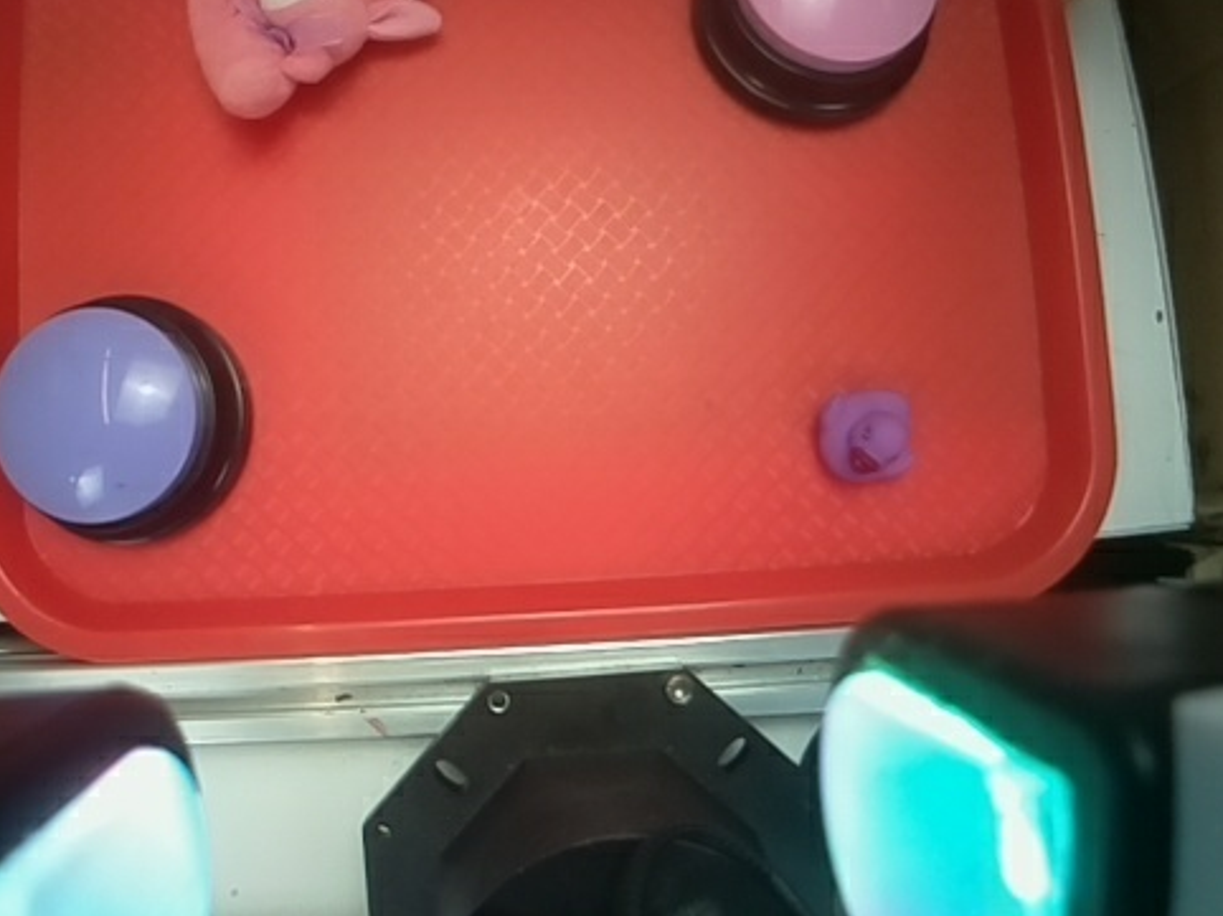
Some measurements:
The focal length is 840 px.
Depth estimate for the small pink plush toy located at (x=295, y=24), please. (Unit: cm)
Estimated at 27.5 centimetres.
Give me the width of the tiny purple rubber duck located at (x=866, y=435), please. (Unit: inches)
Maybe 1.2 inches.
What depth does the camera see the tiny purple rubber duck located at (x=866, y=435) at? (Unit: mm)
That's 280 millimetres.
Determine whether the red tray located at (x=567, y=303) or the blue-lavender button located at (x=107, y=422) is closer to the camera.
Pretty sure it's the blue-lavender button.
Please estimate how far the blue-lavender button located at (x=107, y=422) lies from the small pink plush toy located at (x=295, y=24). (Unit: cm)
roughly 14.5 centimetres
